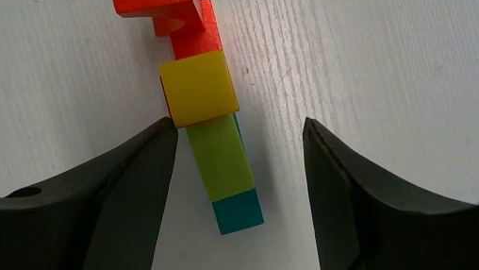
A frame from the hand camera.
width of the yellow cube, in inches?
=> 1.0
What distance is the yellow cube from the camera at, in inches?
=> 5.5
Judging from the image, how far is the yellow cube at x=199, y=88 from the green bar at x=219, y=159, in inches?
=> 2.4
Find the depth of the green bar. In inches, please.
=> 7.4
